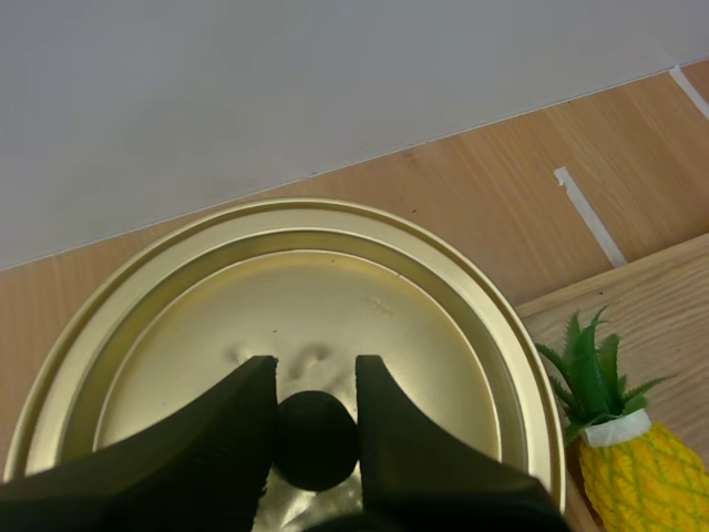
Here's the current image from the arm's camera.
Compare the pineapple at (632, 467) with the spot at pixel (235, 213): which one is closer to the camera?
spot at pixel (235, 213)
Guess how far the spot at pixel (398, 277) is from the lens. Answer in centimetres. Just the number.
17.2
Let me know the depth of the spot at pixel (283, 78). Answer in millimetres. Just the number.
232
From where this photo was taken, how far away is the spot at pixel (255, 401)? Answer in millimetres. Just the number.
103
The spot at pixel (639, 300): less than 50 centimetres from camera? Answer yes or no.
yes
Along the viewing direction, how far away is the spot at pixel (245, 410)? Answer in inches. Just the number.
3.8
